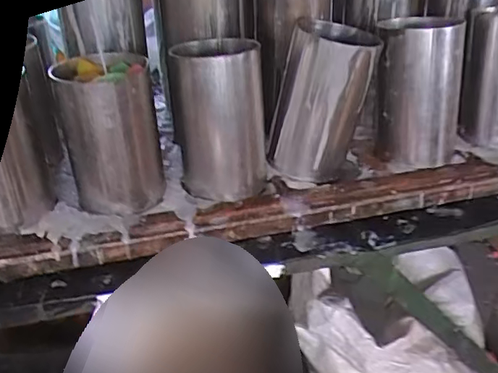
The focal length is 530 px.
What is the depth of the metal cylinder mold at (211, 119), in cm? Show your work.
Edge pixels: (213, 38), (221, 201)
True size ≈ 14.2 cm
Size in the image = √((221 - 213)² + (201 - 38)²) = 163 px
Depth = focal length × true size / size in the image = 530 × 14.2 / 163 = 46.2 cm
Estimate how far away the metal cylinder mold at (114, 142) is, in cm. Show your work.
Edge pixels: (104, 52), (131, 213)
True size ≈ 13.4 cm
Size in the image = √((131 - 104)² + (213 - 52)²) = 163 px
Depth = focal length × true size / size in the image = 530 × 13.4 / 163 = 43.6 cm
